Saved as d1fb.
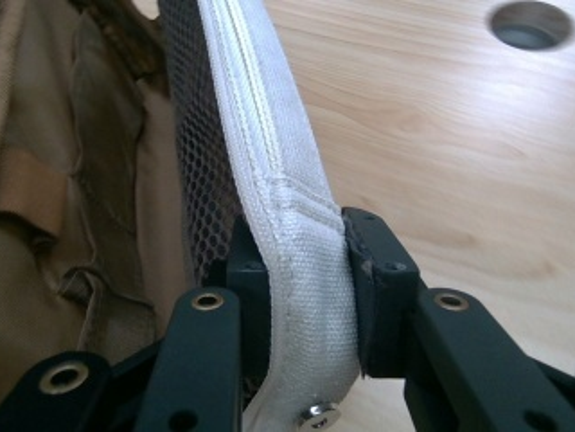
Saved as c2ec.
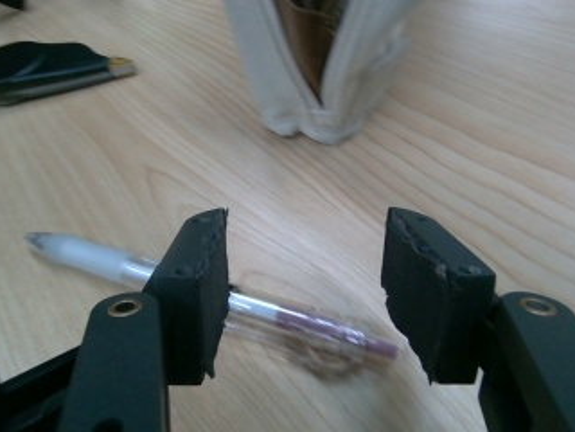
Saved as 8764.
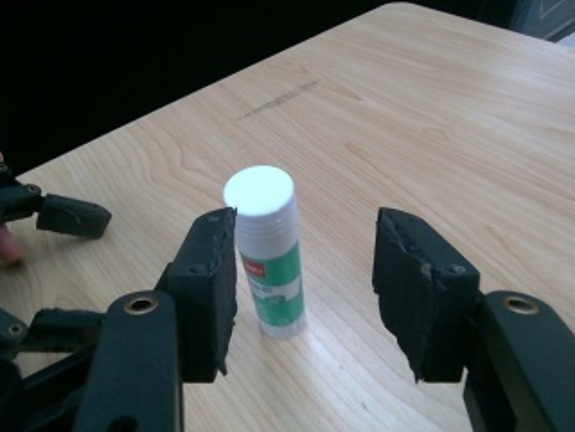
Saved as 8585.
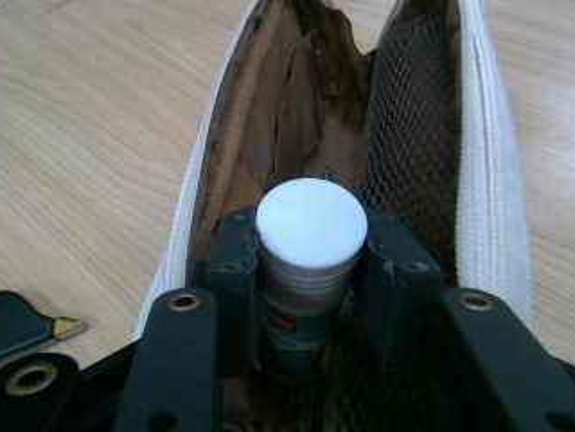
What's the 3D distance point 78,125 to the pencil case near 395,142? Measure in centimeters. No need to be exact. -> 23 centimetres.
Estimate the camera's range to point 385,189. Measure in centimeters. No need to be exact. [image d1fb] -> 20 centimetres.
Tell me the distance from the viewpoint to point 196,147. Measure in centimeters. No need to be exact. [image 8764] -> 32 centimetres.
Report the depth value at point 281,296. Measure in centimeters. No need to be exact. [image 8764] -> 17 centimetres.
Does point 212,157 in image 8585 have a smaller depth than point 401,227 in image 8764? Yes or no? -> No.
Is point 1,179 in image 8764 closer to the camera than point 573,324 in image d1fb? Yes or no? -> No.
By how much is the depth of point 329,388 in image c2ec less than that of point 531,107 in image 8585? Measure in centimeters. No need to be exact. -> 13 centimetres.
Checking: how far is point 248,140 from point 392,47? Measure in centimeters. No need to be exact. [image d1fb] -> 20 centimetres.
